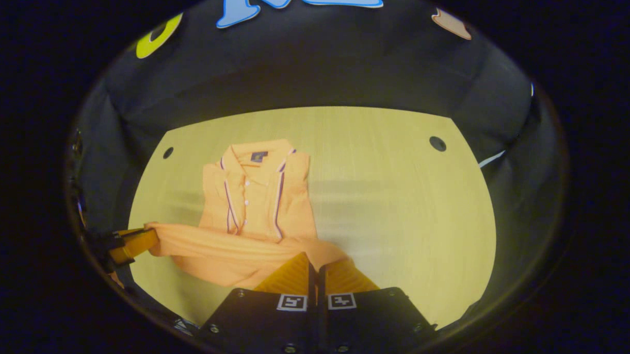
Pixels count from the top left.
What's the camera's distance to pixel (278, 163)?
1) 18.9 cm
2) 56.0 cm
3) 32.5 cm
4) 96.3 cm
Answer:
3
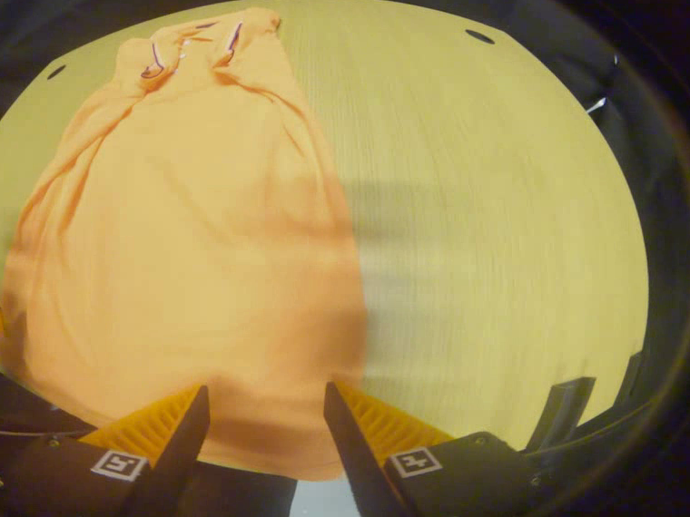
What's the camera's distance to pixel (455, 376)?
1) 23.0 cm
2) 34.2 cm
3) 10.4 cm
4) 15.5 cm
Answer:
4
